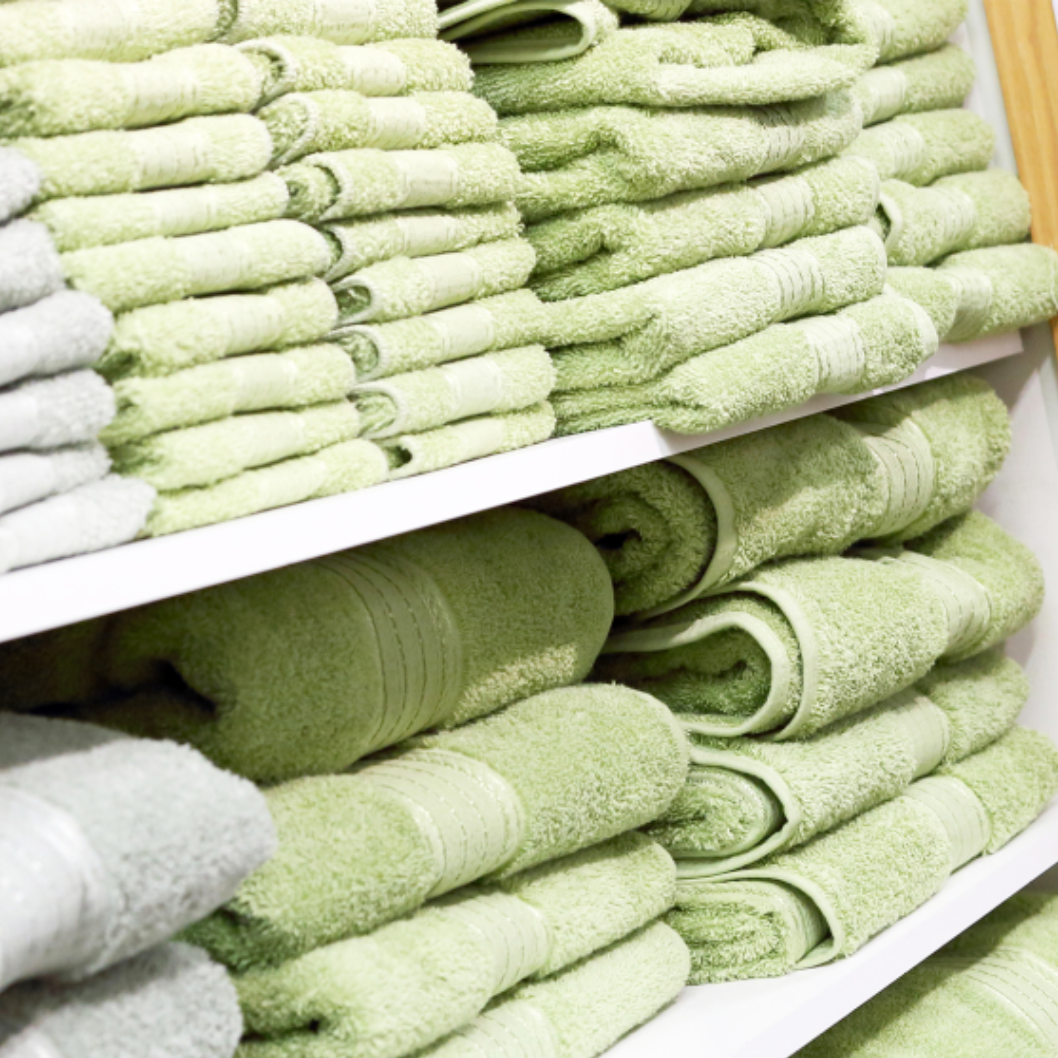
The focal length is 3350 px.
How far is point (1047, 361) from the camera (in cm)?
226.3
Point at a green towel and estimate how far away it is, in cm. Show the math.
Location: (453, 817)
Edges: (192, 929), (673, 722)
Span in the image = √((673 − 192)² + (929 − 722)²) = 524 px
True span ≈ 27.9 cm
Depth = focal length × true span / span in the image = 3350 × 27.9 / 524 = 178.4 cm
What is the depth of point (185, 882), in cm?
154.0
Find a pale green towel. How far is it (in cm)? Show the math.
Location: (793, 491)
Edges: (599, 544), (1009, 426)
Span in the image = √((1009 − 599)² + (544 − 426)²) = 427 px
True span ≈ 25.8 cm
Depth = focal length × true span / span in the image = 3350 × 25.8 / 427 = 202.4 cm
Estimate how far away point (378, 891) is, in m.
1.720
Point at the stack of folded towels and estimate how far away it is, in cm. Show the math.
Location: (827, 667)
Edges: (817, 965), (836, 413)
Span in the image = √((836 − 817)² + (965 − 413)²) = 552 px
True span ≈ 33.4 cm
Depth = focal length × true span / span in the image = 3350 × 33.4 / 552 = 202.7 cm
